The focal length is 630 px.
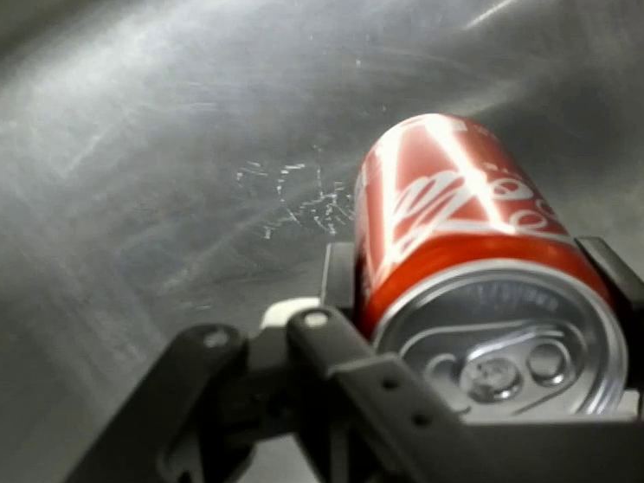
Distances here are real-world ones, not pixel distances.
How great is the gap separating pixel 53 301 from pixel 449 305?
0.28m

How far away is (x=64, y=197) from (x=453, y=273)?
0.26 m

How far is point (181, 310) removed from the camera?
14.05 inches

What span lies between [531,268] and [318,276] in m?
0.20

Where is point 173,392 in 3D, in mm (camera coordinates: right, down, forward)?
(-24, 24, 104)

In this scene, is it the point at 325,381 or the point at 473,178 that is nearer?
the point at 325,381

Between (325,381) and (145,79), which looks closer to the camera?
(325,381)

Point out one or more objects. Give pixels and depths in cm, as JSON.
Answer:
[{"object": "red can", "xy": [459, 188], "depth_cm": 15.4}]

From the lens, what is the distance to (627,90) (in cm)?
24.0

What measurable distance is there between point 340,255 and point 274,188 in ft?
0.49

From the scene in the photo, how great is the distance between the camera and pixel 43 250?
13.66 inches

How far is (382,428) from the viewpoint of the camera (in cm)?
8.5

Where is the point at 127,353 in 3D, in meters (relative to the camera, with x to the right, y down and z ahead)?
(-0.112, 0.064, 0.373)

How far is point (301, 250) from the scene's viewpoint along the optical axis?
32.1cm

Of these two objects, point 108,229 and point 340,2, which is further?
point 108,229

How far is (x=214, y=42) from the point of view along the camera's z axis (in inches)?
10.77

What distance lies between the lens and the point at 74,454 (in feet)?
1.17

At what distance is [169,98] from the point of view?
293 millimetres
